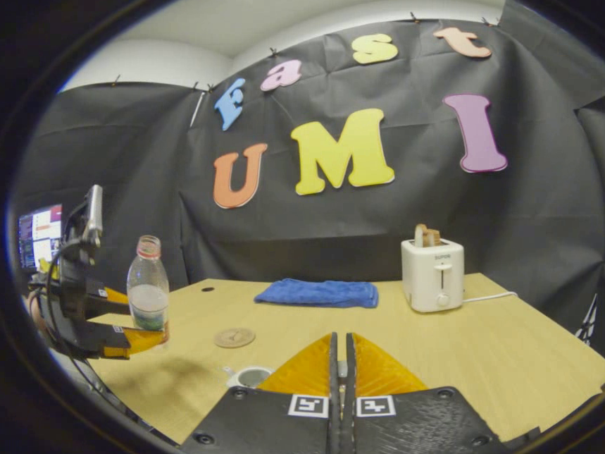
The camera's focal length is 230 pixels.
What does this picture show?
A fisheye view from a gripper shows a wooden table with household items on it, in front of a black backdrop with colorful letters.
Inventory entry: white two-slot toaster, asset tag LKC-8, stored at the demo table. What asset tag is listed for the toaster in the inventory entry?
LKC-8
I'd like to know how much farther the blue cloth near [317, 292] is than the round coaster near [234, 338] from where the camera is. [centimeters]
21.8 cm
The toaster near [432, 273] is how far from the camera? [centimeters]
40.0 cm
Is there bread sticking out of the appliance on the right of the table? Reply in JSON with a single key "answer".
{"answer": "yes"}
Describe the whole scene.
A light wood table holds a white toaster with bread in it, a folded blue cloth, a round coaster and a cup near the gripper. A second gripper on the left is by a clear plastic bottle. Behind the table hangs a dark backdrop with large colorful letters.
